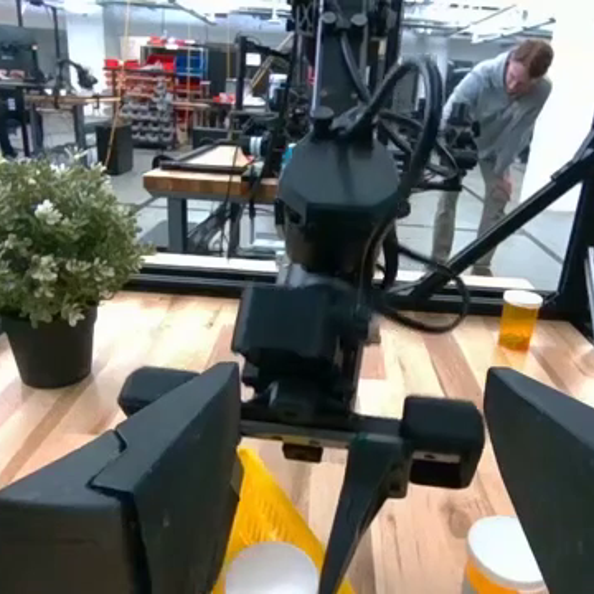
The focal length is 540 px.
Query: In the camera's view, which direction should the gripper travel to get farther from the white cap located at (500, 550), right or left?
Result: left
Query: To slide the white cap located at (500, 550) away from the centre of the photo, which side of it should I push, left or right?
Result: left
